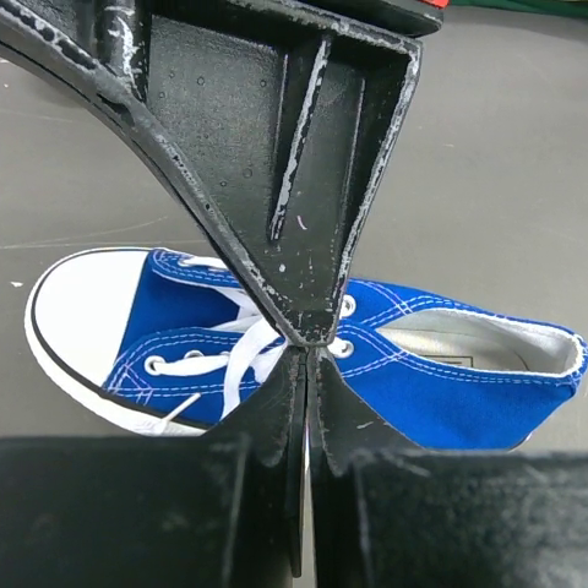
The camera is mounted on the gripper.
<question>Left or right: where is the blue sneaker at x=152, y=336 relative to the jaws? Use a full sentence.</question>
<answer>In this image, the blue sneaker at x=152, y=336 sits on the gripper's left.</answer>
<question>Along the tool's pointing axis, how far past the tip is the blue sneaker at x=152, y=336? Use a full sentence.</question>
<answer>The remaining forward travel before the fingers are even with the blue sneaker at x=152, y=336 is 42 mm.</answer>
